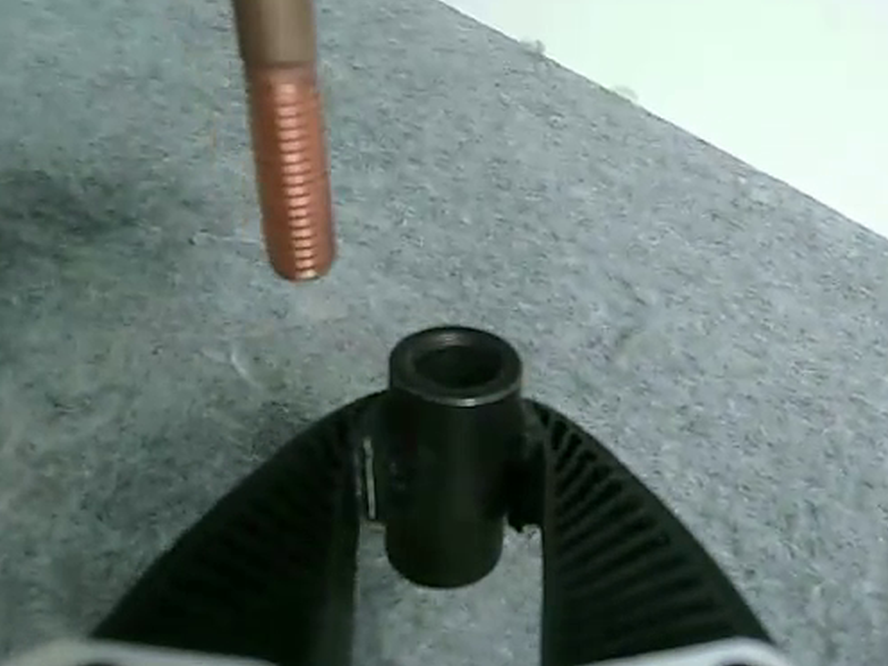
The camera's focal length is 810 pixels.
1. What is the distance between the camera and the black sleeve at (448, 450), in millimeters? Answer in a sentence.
The z-distance from the camera to the black sleeve at (448, 450) is 110 mm.
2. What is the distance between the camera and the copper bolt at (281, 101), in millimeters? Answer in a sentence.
The z-distance from the camera to the copper bolt at (281, 101) is 98 mm.
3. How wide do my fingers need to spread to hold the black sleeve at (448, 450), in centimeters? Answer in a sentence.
A gripper closing on the black sleeve at (448, 450) needs an opening of about 2.6 cm.
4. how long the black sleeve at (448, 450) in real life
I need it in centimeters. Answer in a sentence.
The estimated length of the black sleeve at (448, 450) is 3.9 cm.
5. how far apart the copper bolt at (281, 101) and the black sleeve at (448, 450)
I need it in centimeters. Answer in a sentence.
Measured in 3D, the distance from the copper bolt at (281, 101) to the black sleeve at (448, 450) is 5.1 cm.
